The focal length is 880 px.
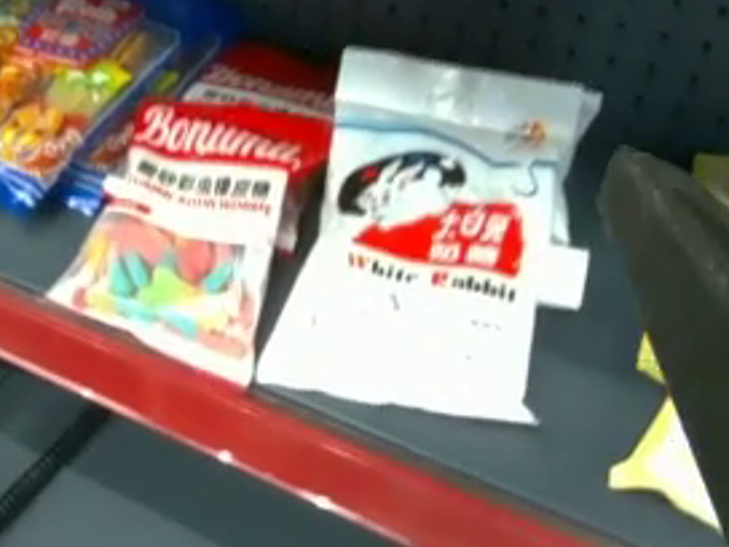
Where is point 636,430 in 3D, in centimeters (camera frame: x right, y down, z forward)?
(13.2, 7.7, 48.1)

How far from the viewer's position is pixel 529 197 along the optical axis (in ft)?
1.693

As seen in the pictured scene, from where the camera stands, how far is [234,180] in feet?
1.667

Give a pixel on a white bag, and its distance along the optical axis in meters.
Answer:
[451, 237], 0.500 meters

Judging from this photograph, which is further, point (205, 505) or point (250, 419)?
point (205, 505)

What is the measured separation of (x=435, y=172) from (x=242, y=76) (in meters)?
0.188

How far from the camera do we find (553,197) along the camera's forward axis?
0.529 metres

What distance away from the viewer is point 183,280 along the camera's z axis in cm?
49.0

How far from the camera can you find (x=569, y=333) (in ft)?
1.693

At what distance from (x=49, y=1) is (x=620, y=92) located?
0.410m

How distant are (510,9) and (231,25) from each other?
7.97 inches

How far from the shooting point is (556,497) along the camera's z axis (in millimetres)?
454

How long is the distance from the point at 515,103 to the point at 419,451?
0.221 m

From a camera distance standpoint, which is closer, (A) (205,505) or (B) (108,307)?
(B) (108,307)

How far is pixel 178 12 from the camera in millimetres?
634

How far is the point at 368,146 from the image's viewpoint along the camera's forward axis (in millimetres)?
529

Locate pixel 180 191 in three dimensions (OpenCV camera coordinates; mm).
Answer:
(-109, -48, 514)

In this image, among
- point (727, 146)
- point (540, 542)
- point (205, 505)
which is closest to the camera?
point (540, 542)
